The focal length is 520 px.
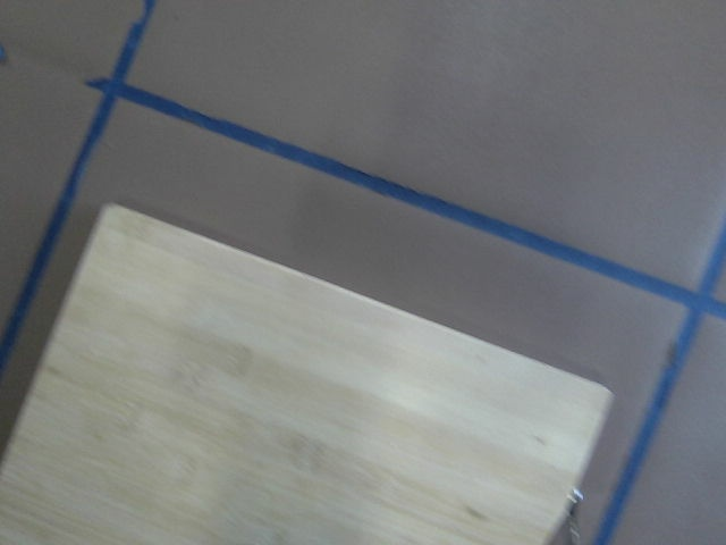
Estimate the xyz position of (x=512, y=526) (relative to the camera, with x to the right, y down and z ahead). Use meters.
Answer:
(0.089, 0.155, 0.317)

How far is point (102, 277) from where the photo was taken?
1.087 feet

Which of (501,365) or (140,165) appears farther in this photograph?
(140,165)

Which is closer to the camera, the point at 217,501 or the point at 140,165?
the point at 217,501

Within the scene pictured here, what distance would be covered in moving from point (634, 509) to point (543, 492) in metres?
0.063

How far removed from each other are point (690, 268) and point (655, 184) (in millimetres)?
58

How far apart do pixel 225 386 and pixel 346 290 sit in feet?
0.315

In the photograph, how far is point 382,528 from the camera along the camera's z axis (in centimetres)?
31.9

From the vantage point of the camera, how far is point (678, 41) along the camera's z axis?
0.337 m

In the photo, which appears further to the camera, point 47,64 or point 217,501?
point 47,64

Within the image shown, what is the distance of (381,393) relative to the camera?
323mm

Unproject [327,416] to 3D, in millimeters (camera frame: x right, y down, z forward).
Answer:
(-23, 89, 323)

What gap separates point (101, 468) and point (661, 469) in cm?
35.0

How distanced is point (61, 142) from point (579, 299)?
351 mm

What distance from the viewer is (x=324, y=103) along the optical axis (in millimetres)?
341

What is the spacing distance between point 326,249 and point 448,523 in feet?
0.606

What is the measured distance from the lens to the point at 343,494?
0.321 meters

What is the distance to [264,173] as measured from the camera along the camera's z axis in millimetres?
342

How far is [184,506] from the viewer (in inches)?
12.75

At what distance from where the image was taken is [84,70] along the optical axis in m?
0.348

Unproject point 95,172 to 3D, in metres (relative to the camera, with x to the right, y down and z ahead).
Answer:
(-0.177, -0.065, 0.345)
